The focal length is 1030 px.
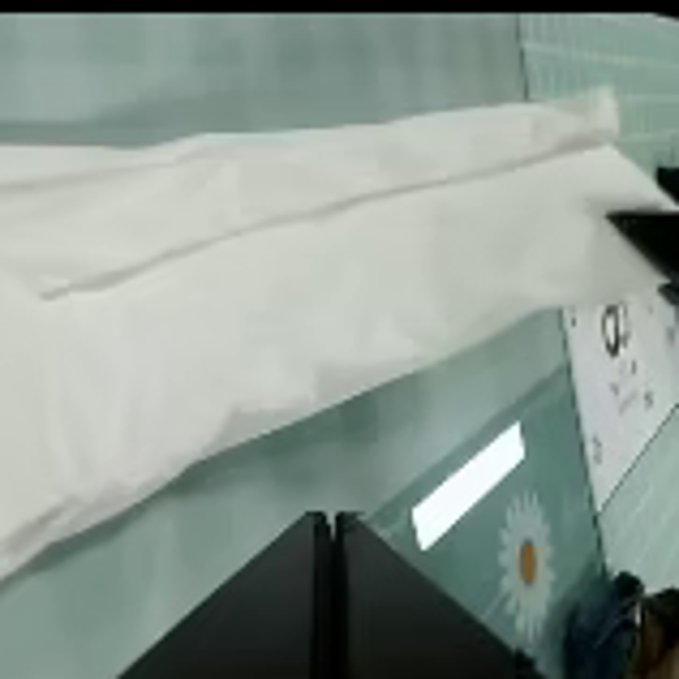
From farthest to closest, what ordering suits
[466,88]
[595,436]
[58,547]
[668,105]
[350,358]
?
1. [668,105]
2. [595,436]
3. [466,88]
4. [350,358]
5. [58,547]

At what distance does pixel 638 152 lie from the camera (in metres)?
1.283

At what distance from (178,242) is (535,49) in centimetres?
57.5

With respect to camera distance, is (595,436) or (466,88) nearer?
(466,88)

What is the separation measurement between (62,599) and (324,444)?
205mm

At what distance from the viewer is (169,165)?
0.478m

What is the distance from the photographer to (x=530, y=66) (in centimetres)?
93.6

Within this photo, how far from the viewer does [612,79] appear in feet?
3.903

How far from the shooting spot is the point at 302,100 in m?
0.586

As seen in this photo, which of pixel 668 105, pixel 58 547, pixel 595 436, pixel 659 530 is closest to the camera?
pixel 58 547

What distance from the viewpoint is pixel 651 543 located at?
3.823 feet

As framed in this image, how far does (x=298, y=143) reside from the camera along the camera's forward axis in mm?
573

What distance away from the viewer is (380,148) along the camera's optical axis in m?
0.648

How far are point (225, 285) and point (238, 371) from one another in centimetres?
4.2

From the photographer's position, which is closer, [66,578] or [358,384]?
[66,578]

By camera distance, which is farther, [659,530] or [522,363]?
[659,530]

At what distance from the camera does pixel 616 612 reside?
953 millimetres

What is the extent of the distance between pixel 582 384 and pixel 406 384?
1.255 ft

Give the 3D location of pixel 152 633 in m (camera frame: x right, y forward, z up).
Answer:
(-0.082, 0.448, -0.129)

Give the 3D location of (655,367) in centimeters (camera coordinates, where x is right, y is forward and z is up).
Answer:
(38.6, 126.1, -3.4)

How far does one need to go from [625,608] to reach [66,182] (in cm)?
73.2

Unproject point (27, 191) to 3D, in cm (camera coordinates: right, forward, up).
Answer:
(-12.1, 40.5, 5.8)

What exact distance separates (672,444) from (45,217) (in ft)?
3.460
